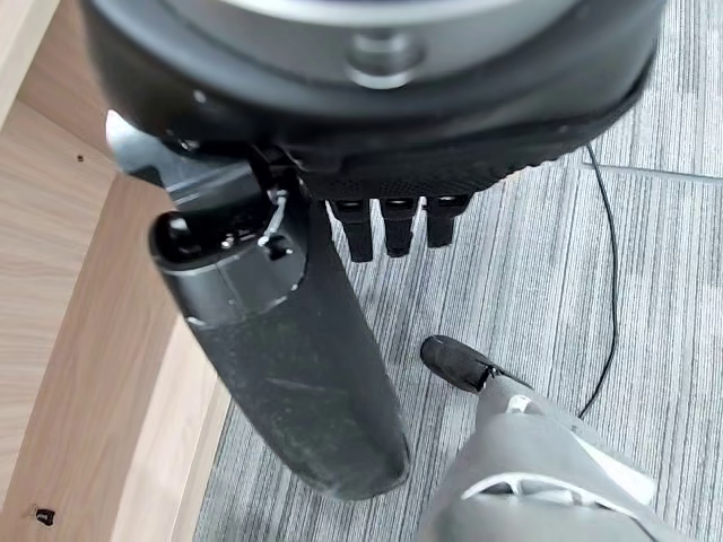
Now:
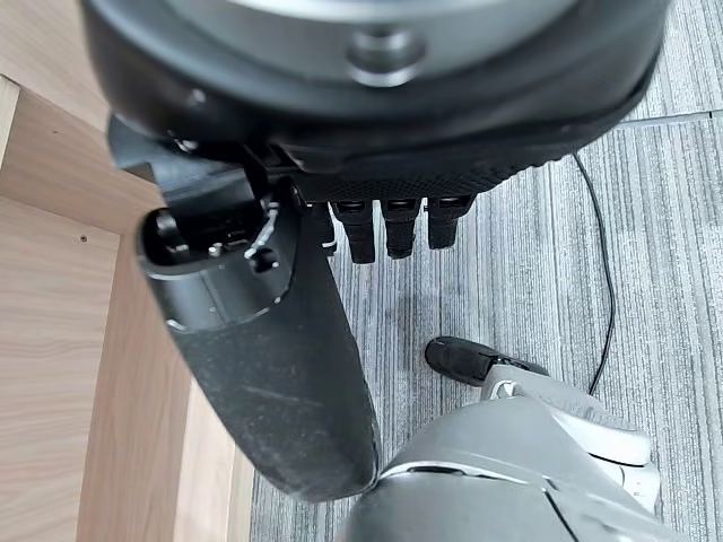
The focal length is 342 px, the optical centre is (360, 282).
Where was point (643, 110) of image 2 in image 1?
[674, 163]
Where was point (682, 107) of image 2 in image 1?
[709, 170]
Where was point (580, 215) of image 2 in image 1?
[595, 249]
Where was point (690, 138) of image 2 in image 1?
[710, 200]
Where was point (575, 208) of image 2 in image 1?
[592, 241]
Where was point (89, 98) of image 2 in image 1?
hidden
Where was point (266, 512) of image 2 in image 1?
[225, 477]
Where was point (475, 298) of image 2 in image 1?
[478, 307]
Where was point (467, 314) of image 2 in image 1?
[467, 321]
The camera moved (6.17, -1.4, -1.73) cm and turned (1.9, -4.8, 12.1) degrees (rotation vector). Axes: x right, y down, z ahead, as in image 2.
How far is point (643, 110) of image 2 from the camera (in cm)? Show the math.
In image 1: (674, 163)
Lens distortion: small
Without the rotation = (674, 163) rotated by (-1.9, 4.8, -12.1) degrees = (692, 96)
Parallax in x = 692 − 643 = 49 px
Pixels from centre = 692 − 360 = 332 px
Depth = (focal length × move right − pixels from centre × move ahead) ÷ parallax = (342 × 6.17 − 332 × (-1.73)) ÷ 49 = (2110.14 − (-574.36)) ÷ 49 = 2684.5 ÷ 49 = 54.8 cm
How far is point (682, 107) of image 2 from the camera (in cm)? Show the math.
In image 1: (709, 170)
Lens distortion: small
Without the rotation = (709, 170) rotated by (-1.9, 4.8, -12.1) degrees = (733, 94)
Parallax in x = 733 − 682 = 51 px
Pixels from centre = 733 − 360 = 373 px
Depth = (focal length × move right − pixels from centre × move ahead) ÷ parallax = (342 × 6.17 − 373 × (-1.73)) ÷ 51 = (2110.14 − (-645.29)) ÷ 51 = 2755.43 ÷ 51 = 54.0 cm
